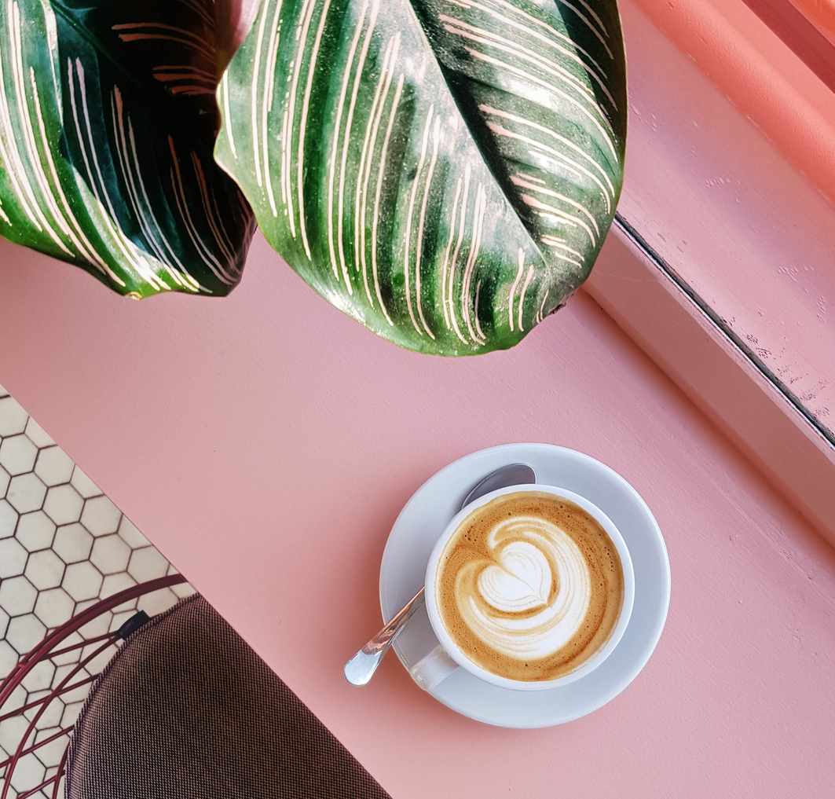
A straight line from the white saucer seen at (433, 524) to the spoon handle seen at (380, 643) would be 0.070 m long.
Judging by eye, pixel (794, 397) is 0.550 m from the camera.
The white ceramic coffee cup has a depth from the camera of 0.527 m.
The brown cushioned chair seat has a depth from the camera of 0.707 m.
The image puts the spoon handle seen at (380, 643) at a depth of 0.551 m.
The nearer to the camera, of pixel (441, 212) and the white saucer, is pixel (441, 212).
